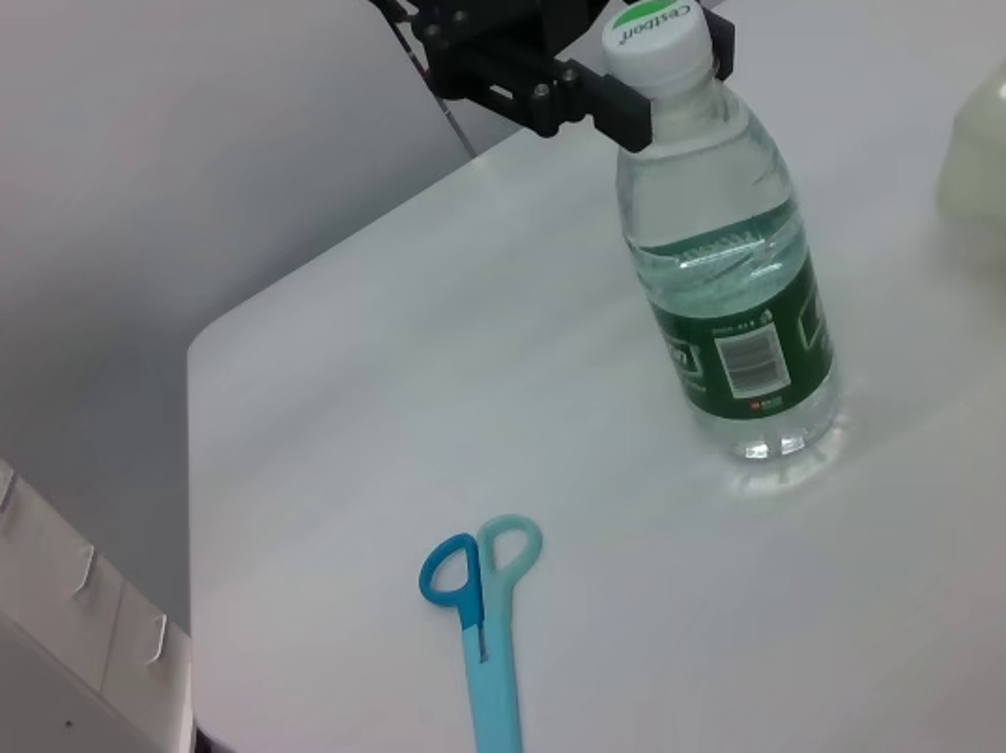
1. Check whether the width of the bottle is under 10 centimetres. Format: JSON
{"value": true}
2. Calculate the distance from the scissors at (479, 602) to the bottle at (707, 206). In centimetres, please. Format: JSON
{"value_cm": 19.0}
3. camera to the scissors distance pls
In centimetres, please. Format: JSON
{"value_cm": 44.7}
